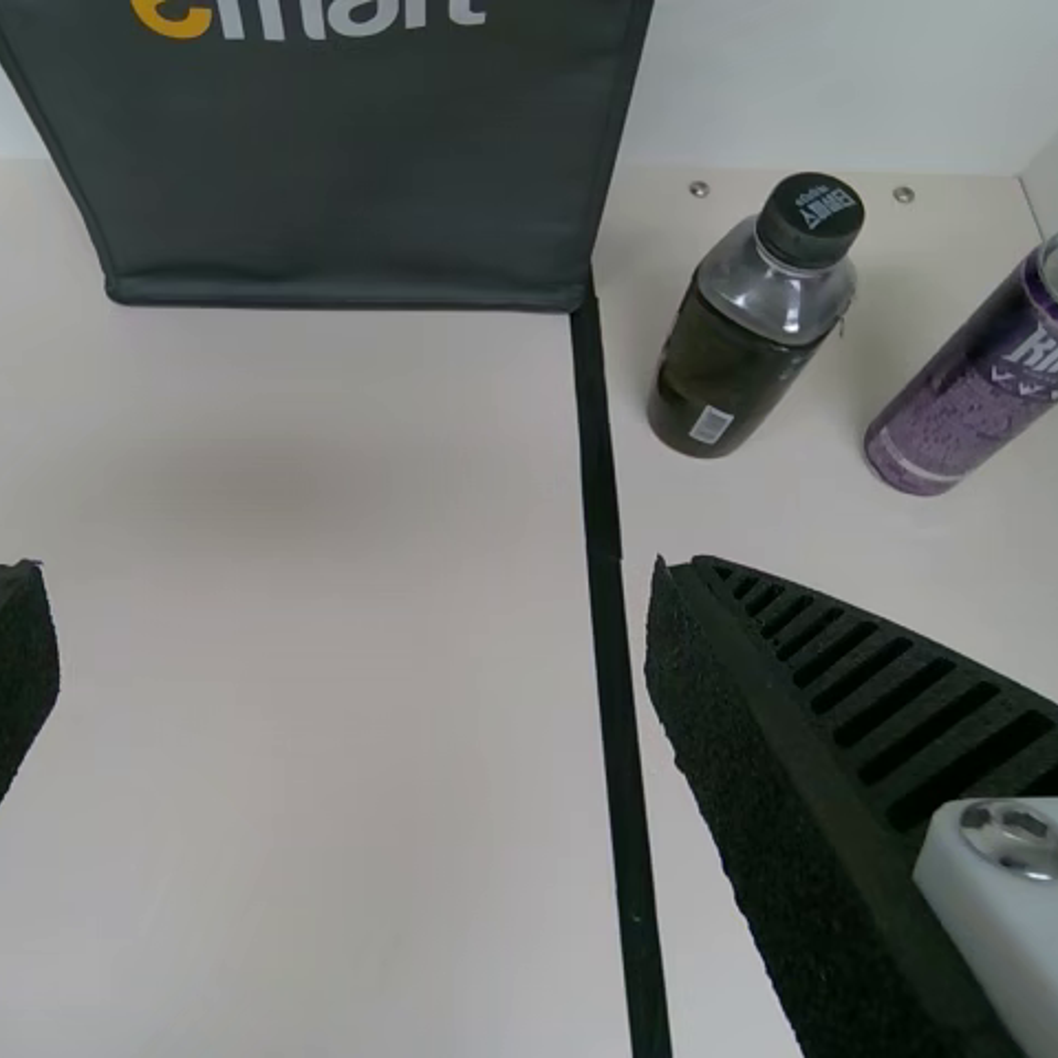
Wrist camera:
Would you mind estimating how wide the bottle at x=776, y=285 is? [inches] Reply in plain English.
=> It measures about 2.6 in.
